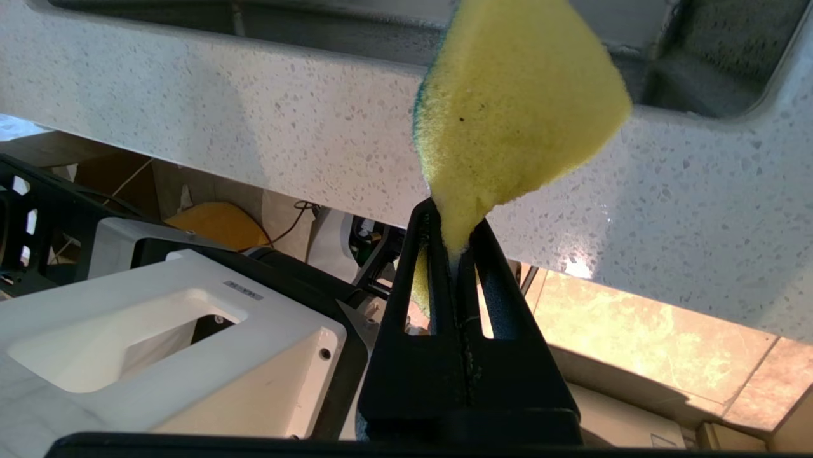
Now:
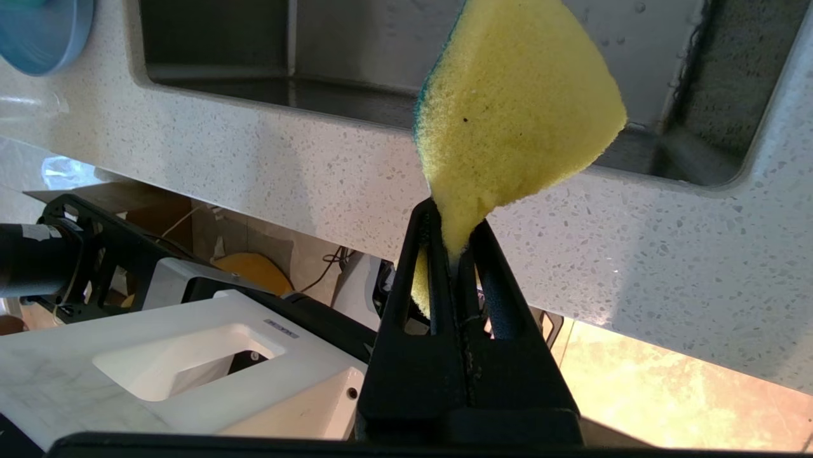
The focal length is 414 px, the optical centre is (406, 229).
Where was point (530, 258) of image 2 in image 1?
[514, 208]
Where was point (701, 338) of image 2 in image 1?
[700, 290]
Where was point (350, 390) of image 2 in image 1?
[323, 351]
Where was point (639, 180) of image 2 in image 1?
[642, 113]
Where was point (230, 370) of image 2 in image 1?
[193, 338]
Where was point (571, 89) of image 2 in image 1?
moved
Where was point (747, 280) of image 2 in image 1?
[758, 227]
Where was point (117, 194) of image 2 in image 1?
[64, 144]
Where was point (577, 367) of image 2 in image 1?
[554, 302]
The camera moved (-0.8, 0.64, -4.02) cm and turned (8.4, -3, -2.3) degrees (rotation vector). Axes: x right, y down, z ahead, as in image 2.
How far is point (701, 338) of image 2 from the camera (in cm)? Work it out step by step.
Same point in image 1: (700, 290)
Lens distortion: small
Without the rotation = (700, 290) rotated by (-8.4, 3, 2.3) degrees = (741, 371)
Parallax in x = 741 - 701 = 40 px
Pixels from centre = 741 - 406 = 335 px
Depth = (focal length · move right - pixels from centre · move ahead) / parallax = (414 · (-0.8) - 335 · (-4.02)) / 40 = (-331.2 - (-1346.7)) / 40 = 1015.5 / 40 = 25.4 cm
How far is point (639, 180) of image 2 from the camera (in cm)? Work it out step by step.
Same point in image 1: (642, 113)
Lens distortion: small
Without the rotation = (642, 113) rotated by (-8.4, 3, 2.3) degrees = (668, 184)
Parallax in x = 668 - 639 = 29 px
Pixels from centre = 668 - 406 = 262 px
Depth = (focal length · move right - pixels from centre · move ahead) / parallax = (414 · (-0.8) - 262 · (-4.02)) / 29 = (-331.2 - (-1053.24)) / 29 = 722.04 / 29 = 24.9 cm
